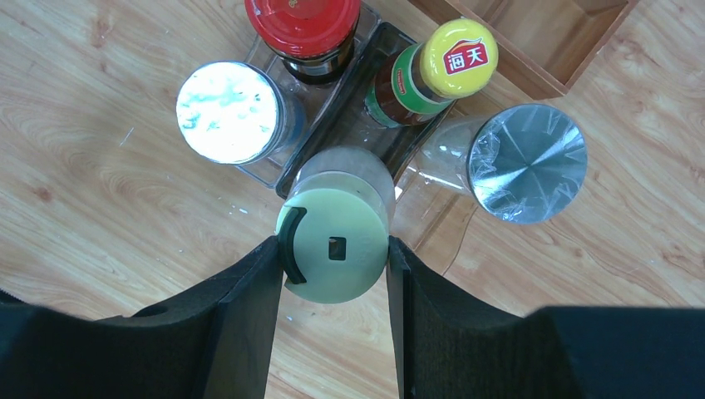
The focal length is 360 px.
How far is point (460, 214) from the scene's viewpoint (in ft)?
1.20

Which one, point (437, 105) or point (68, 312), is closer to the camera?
point (437, 105)

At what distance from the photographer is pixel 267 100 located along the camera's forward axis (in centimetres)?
19.5

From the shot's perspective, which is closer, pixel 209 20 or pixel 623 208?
pixel 209 20

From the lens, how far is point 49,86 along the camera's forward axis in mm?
334

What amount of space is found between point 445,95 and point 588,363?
15.0cm

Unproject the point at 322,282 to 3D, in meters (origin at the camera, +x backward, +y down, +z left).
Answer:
(-0.138, 0.033, 0.010)

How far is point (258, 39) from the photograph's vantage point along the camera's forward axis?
33.2cm

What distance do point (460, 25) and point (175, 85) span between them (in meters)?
0.28

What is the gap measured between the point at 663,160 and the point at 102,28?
56.1 cm

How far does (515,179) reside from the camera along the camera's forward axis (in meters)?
0.20

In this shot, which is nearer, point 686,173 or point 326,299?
point 326,299

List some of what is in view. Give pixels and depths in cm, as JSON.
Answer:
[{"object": "pale-capped jar", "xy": [337, 221], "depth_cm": 13.3}]

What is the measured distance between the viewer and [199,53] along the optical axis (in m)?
0.33

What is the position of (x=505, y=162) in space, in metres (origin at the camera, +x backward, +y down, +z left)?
(-0.200, -0.020, -0.088)

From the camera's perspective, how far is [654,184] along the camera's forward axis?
1.201 ft

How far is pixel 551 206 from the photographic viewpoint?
0.674ft

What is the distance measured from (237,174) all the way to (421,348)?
31.3cm
